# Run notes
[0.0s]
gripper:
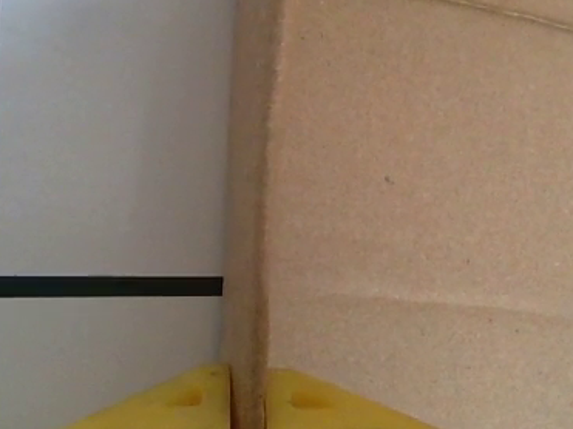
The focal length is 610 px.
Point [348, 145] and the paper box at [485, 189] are 1.5 inches apart.
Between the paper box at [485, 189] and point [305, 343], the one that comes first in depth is point [305, 343].
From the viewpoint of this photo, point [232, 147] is 5.2 inches away.
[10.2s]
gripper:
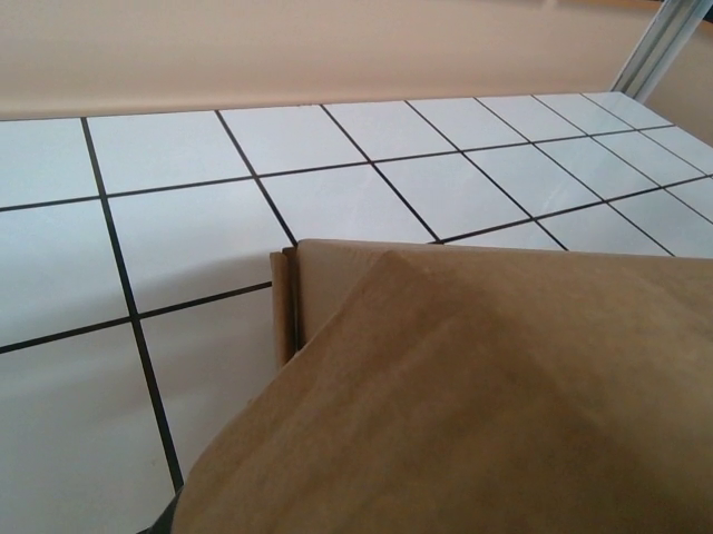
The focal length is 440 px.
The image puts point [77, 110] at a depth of 13.4 inches.
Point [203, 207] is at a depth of 11.3 inches.
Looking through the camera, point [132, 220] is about 10.5 inches away.
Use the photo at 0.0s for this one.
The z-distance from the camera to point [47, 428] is 4.4 inches.
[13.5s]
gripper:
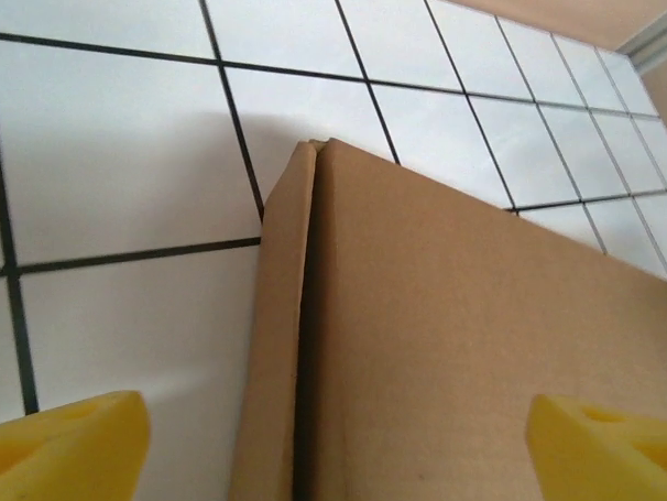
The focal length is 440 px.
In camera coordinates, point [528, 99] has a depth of 15.4 inches.
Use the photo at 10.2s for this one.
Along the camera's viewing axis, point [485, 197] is 14.4 inches out.
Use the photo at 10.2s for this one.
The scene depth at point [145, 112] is 14.2 inches.
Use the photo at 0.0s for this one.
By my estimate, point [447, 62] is 6.1 inches from the camera.
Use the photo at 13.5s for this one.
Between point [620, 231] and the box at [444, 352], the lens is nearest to the box at [444, 352].
